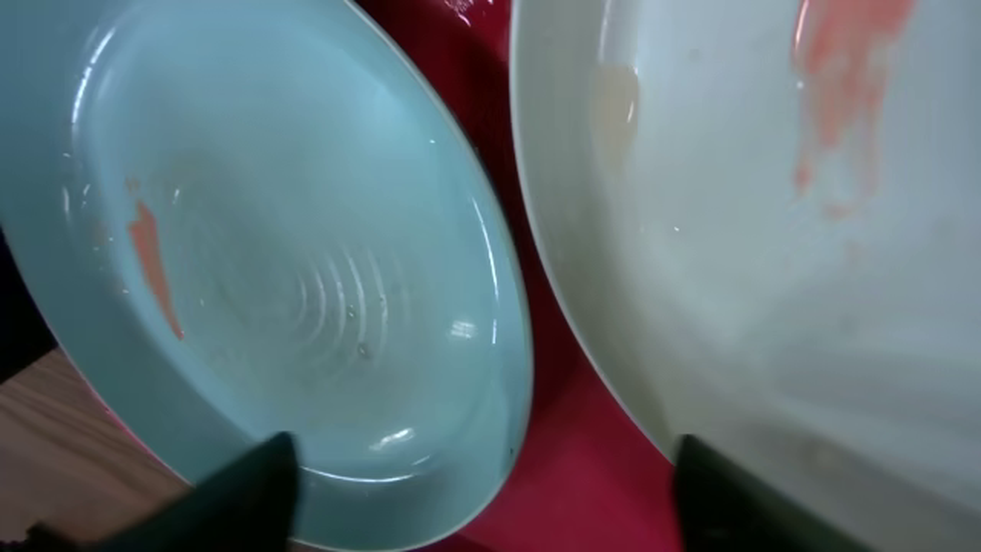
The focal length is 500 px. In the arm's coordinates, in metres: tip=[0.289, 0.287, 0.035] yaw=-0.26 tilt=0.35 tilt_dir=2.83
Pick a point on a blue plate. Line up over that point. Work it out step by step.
Blue plate: pixel (253, 221)
Spot straight below the gripper: (532, 365)
Error right in the picture: about -0.091 m
Error up in the picture: about 0.024 m
Picture right, in the arm's axes = (cos(yaw), sin(yaw)) = (cos(-0.26), sin(-0.26)) = (0.966, -0.257)
Picture up, in the arm's axes = (-sin(yaw), cos(yaw)) = (0.257, 0.966)
Move = error right * picture right + error up * picture up = -0.091 * (0.966, -0.257) + 0.024 * (0.257, 0.966) = (-0.082, 0.047) m
New position = tip + move = (0.289, 0.287) + (-0.082, 0.047) = (0.207, 0.334) m
Length of the move = sqrt((-0.082)^2 + 0.047^2) = 0.095 m
Lined up to begin with (within 0.02 m)? 0.095 >= 0.02, so no
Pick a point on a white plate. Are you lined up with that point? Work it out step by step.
White plate: pixel (768, 292)
Spot straight below the gripper: (532, 365)
Error right in the picture: about 0.048 m
Error up in the picture: about 0.026 m
Picture right, in the arm's axes = (cos(yaw), sin(yaw)) = (cos(-0.26), sin(-0.26)) = (0.966, -0.257)
Picture up, in the arm's axes = (-sin(yaw), cos(yaw)) = (0.257, 0.966)
Move = error right * picture right + error up * picture up = 0.048 * (0.966, -0.257) + 0.026 * (0.257, 0.966) = (0.053, 0.013) m
New position = tip + move = (0.289, 0.287) + (0.053, 0.013) = (0.342, 0.300) m
Length of the move = sqrt(0.053^2 + 0.013^2) = 0.055 m
Lined up (within 0.02 m)? 0.055 >= 0.02, so no
